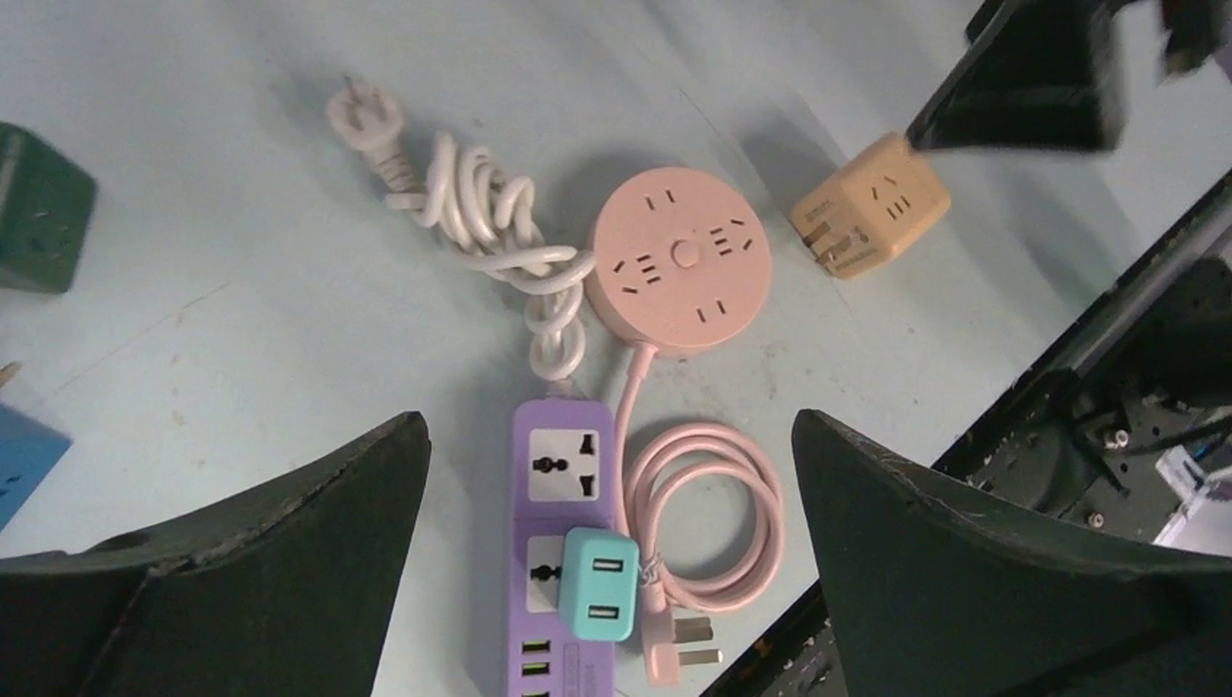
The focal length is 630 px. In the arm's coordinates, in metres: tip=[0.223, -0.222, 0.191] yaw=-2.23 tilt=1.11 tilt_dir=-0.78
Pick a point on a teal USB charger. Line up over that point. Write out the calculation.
Teal USB charger: at (597, 603)
Spot straight below the gripper: (538, 453)
Gap right in the picture ≈ 0.020 m
Gap up in the picture ≈ -0.060 m
Picture right, in the arm's axes = (cos(yaw), sin(yaw)) = (cos(-2.23), sin(-2.23)) = (-0.612, -0.790)
Picture up, in the arm's axes = (-sin(yaw), cos(yaw)) = (0.790, -0.612)
Move = gap right · picture right + gap up · picture up = 0.020 · (-0.612, -0.790) + (-0.060) · (0.790, -0.612) = (-0.060, 0.021) m
New position = tip + move = (0.223, -0.222) + (-0.060, 0.021) = (0.163, -0.201) m
Length of the move = √((-0.060)² + 0.021²) = 0.064 m
Lined up to begin with (within 0.02 m)? 0.064 ≥ 0.02, so no
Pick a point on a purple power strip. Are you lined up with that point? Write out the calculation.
Purple power strip: at (564, 492)
Spot straight below the gripper: (538, 453)
Gap right in the picture ≈ 0.013 m
Gap up in the picture ≈ -0.018 m
Picture right, in the arm's axes = (cos(yaw), sin(yaw)) = (cos(-2.23), sin(-2.23)) = (-0.612, -0.790)
Picture up, in the arm's axes = (-sin(yaw), cos(yaw)) = (0.790, -0.612)
Move = gap right · picture right + gap up · picture up = 0.013 · (-0.612, -0.790) + (-0.018) · (0.790, -0.612) = (-0.022, 0.001) m
New position = tip + move = (0.223, -0.222) + (-0.022, 0.001) = (0.201, -0.221) m
Length of the move = √((-0.022)² + 0.001²) = 0.022 m
Lined up (within 0.02 m)? 0.022 ≥ 0.02, so no
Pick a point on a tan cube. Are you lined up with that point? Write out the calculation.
Tan cube: at (870, 225)
Spot straight below the gripper: (538, 453)
Gap right in the picture ≈ 0.172 m
Gap up in the picture ≈ 0.121 m
Picture right, in the arm's axes = (cos(yaw), sin(yaw)) = (cos(-2.23), sin(-2.23)) = (-0.612, -0.790)
Picture up, in the arm's axes = (-sin(yaw), cos(yaw)) = (0.790, -0.612)
Move = gap right · picture right + gap up · picture up = 0.172 · (-0.612, -0.790) + 0.121 · (0.790, -0.612) = (-0.010, -0.210) m
New position = tip + move = (0.223, -0.222) + (-0.010, -0.210) = (0.213, -0.432) m
Length of the move = √((-0.010)² + (-0.210)²) = 0.210 m
Lined up (within 0.02 m)? 0.210 ≥ 0.02, so no
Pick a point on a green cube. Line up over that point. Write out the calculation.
Green cube: at (38, 204)
Spot straight below the gripper: (538, 453)
Gap right in the picture ≈ -0.208 m
Gap up in the picture ≈ 0.099 m
Picture right, in the arm's axes = (cos(yaw), sin(yaw)) = (cos(-2.23), sin(-2.23)) = (-0.612, -0.790)
Picture up, in the arm's axes = (-sin(yaw), cos(yaw)) = (0.790, -0.612)
Move = gap right · picture right + gap up · picture up = -0.208 · (-0.612, -0.790) + 0.099 · (0.790, -0.612) = (0.206, 0.104) m
New position = tip + move = (0.223, -0.222) + (0.206, 0.104) = (0.429, -0.118) m
Length of the move = √(0.206² + 0.104²) = 0.231 m
Lined up to begin with (within 0.02 m)? 0.231 ≥ 0.02, so no
